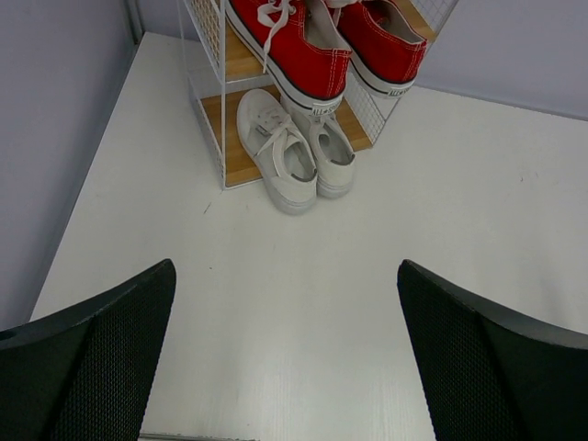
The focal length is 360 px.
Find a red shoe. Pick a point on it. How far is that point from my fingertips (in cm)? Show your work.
Where the fingertips would meet: at (286, 266), depth ≈ 14.9 cm
Red shoe: at (292, 37), depth ≈ 36.7 cm
Ahead = object depth − fingertip depth = 36.7 − 14.9 = 21.8 cm
Right of the fingertips ≈ 0.1 cm
Down from the fingertips ≈ -20.8 cm
Straight-line distance = √(ahead² + right² + down²) = √(21.8² + 0.1² + (-20.8)²) = 30.1 cm
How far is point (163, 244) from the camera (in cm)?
55.6
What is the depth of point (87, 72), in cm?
58.6
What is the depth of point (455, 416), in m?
0.10
